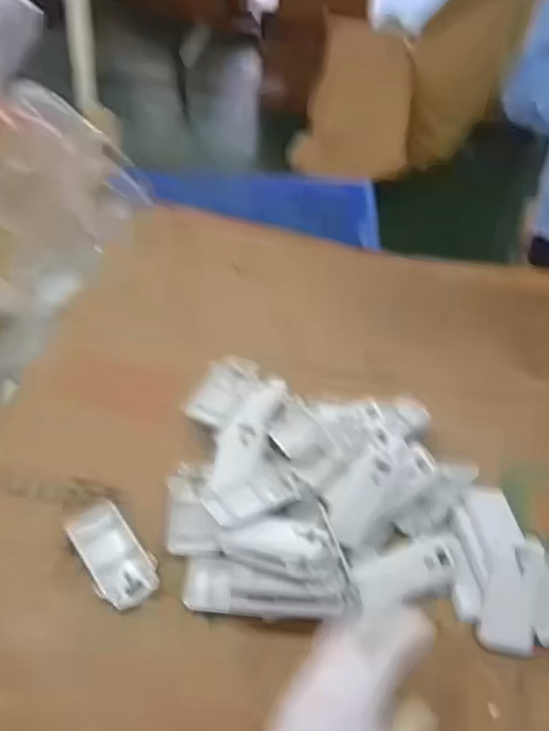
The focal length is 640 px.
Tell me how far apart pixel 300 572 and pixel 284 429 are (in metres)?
0.155

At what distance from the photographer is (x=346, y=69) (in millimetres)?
2286

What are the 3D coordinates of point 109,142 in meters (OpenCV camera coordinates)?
(-0.221, -0.297, 0.932)

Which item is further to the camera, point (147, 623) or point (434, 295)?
point (434, 295)

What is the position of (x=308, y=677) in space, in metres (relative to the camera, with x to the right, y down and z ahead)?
(0.023, 0.209, 0.406)

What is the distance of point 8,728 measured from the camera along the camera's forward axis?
48.6 centimetres

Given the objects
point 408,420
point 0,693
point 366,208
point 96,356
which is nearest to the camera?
point 0,693

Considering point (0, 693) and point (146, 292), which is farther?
point (146, 292)

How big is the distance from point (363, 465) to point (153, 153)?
2269mm

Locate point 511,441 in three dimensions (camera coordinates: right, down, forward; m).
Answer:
(0.262, 0.085, 0.684)

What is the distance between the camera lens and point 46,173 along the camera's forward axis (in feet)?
2.726

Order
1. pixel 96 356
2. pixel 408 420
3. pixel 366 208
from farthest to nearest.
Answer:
1. pixel 366 208
2. pixel 96 356
3. pixel 408 420

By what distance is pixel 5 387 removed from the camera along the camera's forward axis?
0.705 metres

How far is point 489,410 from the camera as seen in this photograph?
715mm

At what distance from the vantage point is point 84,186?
0.871 metres

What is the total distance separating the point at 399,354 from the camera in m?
0.781

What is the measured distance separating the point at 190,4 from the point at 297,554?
2539mm

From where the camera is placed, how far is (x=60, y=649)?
1.712 ft

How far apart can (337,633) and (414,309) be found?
47.1cm

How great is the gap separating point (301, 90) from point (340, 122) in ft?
0.625

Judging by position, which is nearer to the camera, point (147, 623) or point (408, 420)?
point (147, 623)

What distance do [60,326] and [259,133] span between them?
1743mm

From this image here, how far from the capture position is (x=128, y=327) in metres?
0.784
